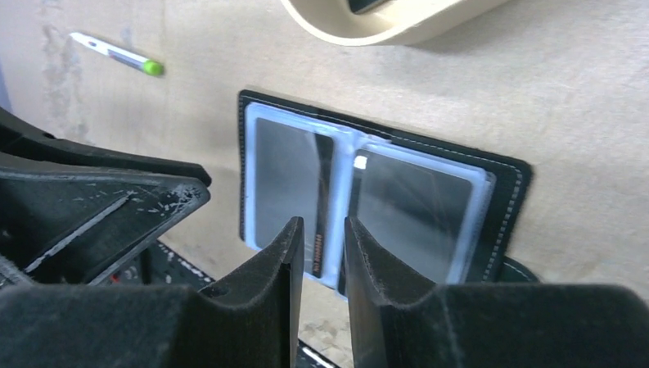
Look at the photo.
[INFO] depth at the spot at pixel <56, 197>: 152 mm
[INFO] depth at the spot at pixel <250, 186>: 221 mm
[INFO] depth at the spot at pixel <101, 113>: 336 mm
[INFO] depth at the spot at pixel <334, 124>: 178 mm
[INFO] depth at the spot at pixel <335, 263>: 199 mm
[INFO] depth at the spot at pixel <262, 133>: 203 mm
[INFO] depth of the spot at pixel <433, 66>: 145 mm
